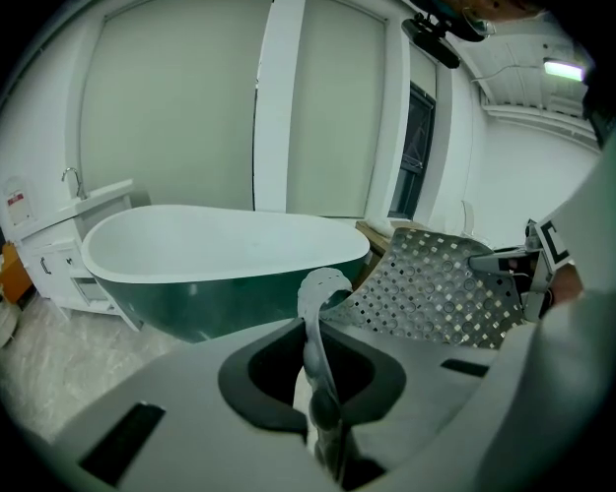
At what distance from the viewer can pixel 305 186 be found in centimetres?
110.8

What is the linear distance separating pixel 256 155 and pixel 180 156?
0.548 m

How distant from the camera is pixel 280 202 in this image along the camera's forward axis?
98.1cm

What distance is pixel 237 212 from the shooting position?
82.9 centimetres

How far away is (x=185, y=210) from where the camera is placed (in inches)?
27.57

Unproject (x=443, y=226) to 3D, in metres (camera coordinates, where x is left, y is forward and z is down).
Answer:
(-1.980, 1.738, -0.288)

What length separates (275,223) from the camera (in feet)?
2.829

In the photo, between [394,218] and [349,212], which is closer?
[349,212]

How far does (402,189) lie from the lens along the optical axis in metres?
1.610

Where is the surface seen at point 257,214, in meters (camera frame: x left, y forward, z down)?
(0.305, 0.869, -0.195)

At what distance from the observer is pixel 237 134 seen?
2.608 feet

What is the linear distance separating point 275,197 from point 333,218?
58.6cm

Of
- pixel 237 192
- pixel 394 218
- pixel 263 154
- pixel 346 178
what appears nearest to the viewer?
pixel 263 154

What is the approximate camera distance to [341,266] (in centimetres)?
54.8

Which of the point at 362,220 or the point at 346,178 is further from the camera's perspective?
the point at 346,178

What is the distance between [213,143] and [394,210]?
1994 mm

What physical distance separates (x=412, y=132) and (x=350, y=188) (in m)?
1.075

